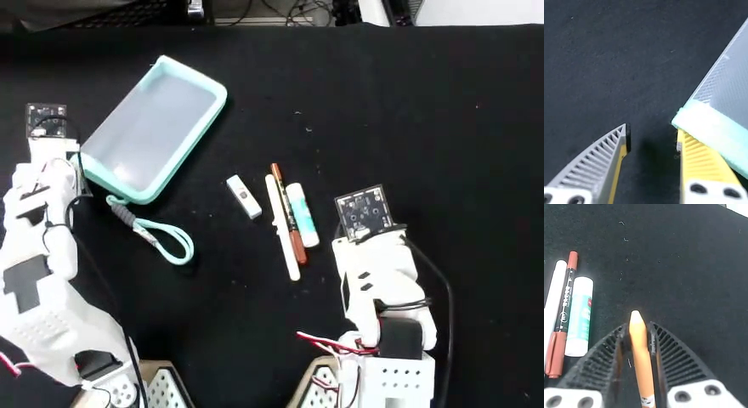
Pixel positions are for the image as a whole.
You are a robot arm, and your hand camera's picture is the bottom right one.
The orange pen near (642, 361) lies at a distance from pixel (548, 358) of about 3.6 inches.
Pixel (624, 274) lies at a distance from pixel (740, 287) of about 7.1 inches.
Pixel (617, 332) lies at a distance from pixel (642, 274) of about 5.6 inches.
